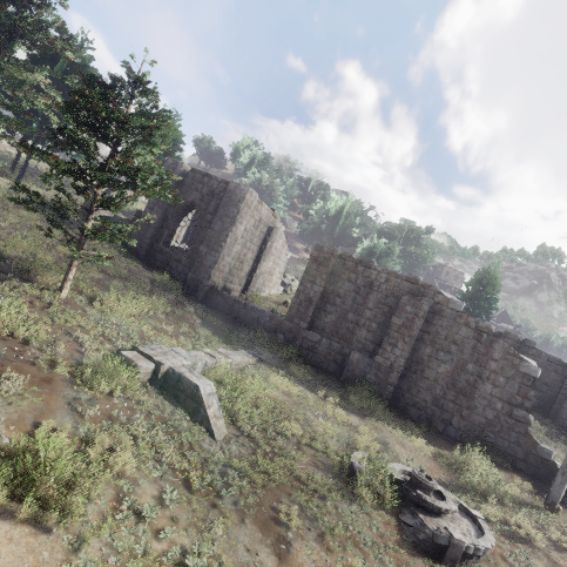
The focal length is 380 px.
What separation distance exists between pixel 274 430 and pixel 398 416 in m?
7.60

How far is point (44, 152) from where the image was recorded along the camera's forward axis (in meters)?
11.3

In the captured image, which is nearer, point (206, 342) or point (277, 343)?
point (206, 342)

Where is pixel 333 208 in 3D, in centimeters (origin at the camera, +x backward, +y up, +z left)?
(-5706, 1122, -760)

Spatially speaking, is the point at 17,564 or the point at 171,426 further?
the point at 171,426

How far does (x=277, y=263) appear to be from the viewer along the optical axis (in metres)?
29.7

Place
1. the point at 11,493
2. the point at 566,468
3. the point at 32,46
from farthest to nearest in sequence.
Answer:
1. the point at 32,46
2. the point at 566,468
3. the point at 11,493

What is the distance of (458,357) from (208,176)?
53.7 feet

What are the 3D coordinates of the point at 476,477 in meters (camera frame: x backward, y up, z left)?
(-12.71, -6.65, -6.58)

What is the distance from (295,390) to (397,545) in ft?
21.5

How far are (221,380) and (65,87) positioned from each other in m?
26.7

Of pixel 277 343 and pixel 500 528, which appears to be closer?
pixel 500 528

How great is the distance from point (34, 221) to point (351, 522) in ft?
63.9

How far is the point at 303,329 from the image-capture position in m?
19.2

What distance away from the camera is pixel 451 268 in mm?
76201

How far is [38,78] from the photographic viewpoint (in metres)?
18.9

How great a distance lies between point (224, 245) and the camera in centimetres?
2088

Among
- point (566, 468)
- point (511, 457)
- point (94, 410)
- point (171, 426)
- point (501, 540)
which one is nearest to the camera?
point (94, 410)

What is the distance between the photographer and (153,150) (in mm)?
11966

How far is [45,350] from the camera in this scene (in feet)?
28.7

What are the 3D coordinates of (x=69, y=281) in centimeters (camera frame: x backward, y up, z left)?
(-1217, 5, 695)

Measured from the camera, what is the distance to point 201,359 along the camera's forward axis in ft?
40.0

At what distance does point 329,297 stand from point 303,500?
1153cm
